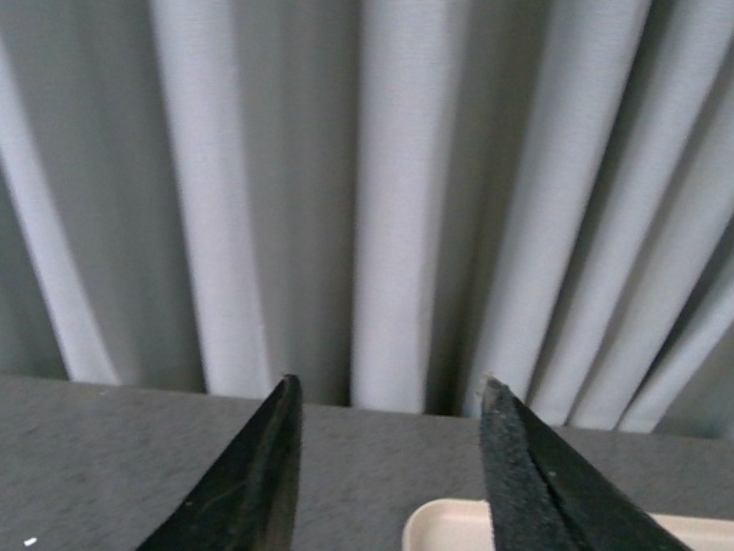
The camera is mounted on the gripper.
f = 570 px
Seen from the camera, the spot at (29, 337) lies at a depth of 20.4 inches.
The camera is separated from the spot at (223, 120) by 13.7 inches.
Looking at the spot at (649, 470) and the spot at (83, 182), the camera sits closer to the spot at (83, 182).
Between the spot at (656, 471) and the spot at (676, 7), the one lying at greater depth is the spot at (656, 471).
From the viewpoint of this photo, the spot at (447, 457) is 18.1 inches away.
